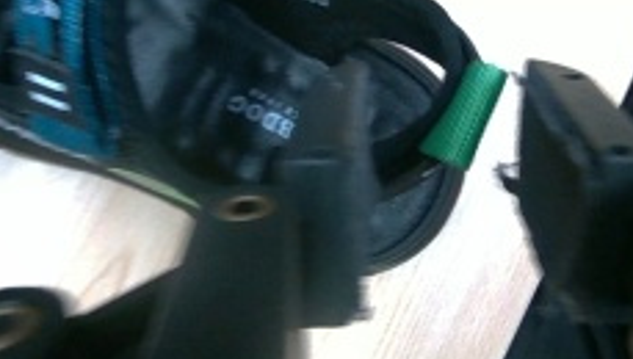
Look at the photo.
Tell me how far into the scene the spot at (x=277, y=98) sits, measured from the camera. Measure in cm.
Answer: The spot at (x=277, y=98) sits about 16.4 centimeters away.
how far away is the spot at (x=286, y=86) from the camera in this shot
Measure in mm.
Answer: Somewhere near 164 millimeters.
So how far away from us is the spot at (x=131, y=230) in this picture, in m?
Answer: Roughly 0.195 meters from the viewpoint.
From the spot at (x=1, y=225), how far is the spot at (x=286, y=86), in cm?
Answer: About 9.6 centimeters, straight-line.
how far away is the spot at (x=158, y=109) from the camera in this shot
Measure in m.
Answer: Maybe 0.163 meters.
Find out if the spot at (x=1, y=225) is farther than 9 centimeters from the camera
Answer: yes
